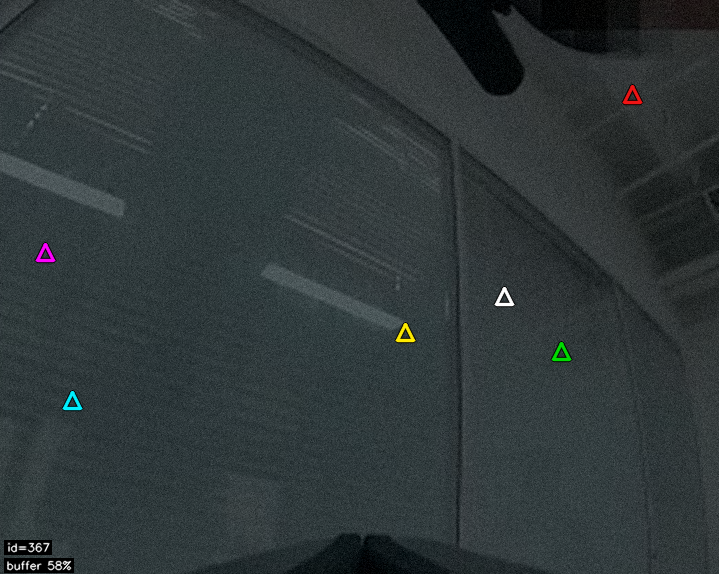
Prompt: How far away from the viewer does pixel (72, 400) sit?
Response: 41.9 centimeters

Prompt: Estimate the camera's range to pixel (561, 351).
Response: 111.7 centimeters

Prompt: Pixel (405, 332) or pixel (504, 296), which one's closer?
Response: Pixel (405, 332)

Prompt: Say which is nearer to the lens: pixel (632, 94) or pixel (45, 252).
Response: Pixel (45, 252)

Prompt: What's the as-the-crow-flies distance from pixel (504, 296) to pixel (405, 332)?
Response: 38.7 centimeters

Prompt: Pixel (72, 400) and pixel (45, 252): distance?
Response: 19.6 centimeters

